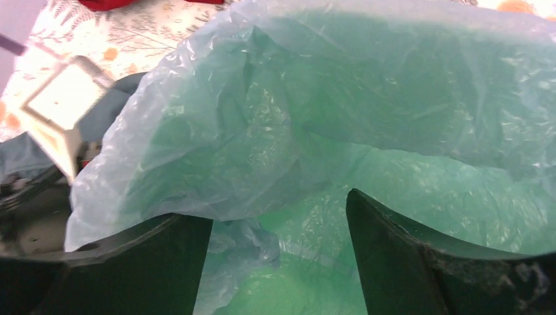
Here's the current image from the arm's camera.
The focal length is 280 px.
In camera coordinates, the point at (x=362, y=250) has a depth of 12.2 centimeters.
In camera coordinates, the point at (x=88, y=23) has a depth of 41.7 centimeters.
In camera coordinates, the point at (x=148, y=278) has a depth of 7.9 centimeters.
